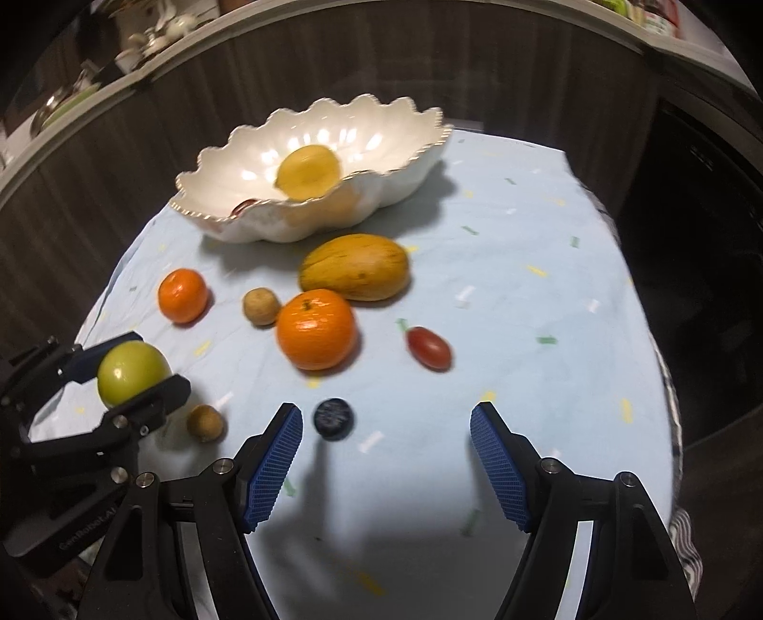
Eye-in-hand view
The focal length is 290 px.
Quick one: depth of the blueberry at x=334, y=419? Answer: 14.0 cm
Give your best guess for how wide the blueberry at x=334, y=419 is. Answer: 2.2 cm
